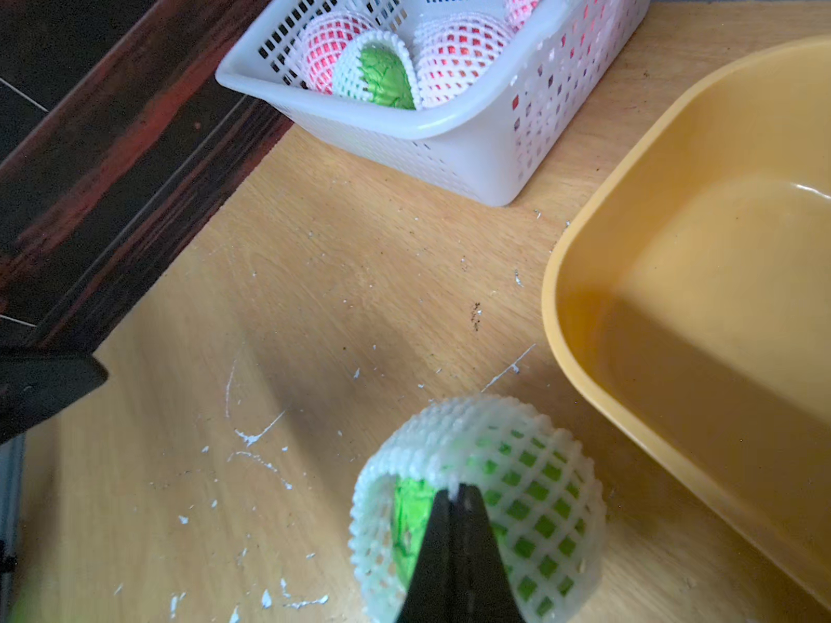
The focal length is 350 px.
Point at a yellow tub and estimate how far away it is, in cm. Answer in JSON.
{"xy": [740, 290], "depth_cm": 16.3}
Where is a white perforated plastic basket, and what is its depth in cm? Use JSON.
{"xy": [474, 146], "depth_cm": 17.9}
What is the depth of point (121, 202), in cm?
46.2
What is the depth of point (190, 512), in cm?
25.9
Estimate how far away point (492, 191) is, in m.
0.227
